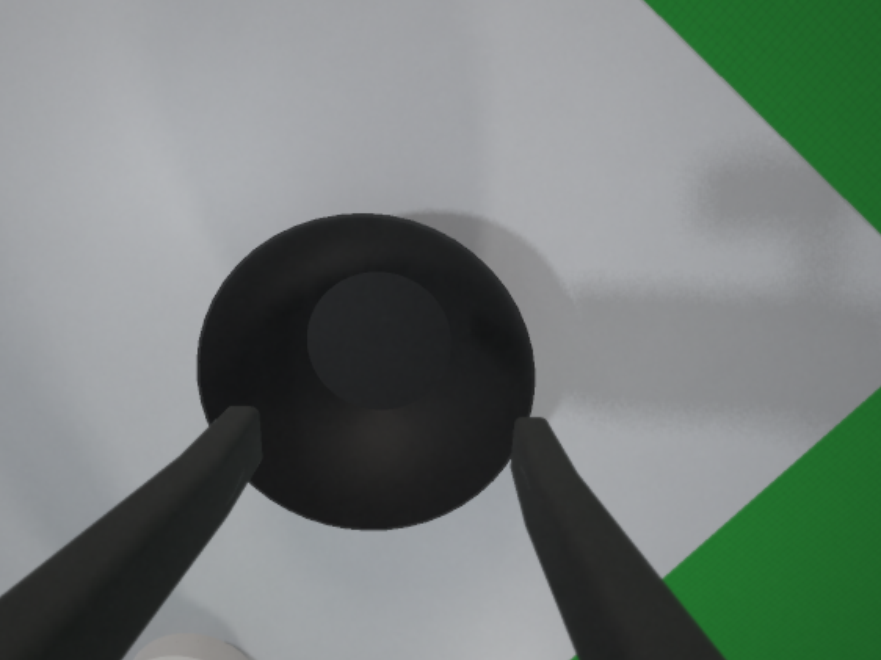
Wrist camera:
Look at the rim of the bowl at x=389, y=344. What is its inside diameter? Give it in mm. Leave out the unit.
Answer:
143
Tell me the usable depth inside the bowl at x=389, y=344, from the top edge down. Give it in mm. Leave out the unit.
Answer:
61
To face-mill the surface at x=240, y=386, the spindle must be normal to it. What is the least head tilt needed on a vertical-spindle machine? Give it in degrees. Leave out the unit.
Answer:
67
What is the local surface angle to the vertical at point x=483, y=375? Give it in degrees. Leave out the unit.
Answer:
38
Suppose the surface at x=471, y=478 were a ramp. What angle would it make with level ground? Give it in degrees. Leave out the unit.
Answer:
82
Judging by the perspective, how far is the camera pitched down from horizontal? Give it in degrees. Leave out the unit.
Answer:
74
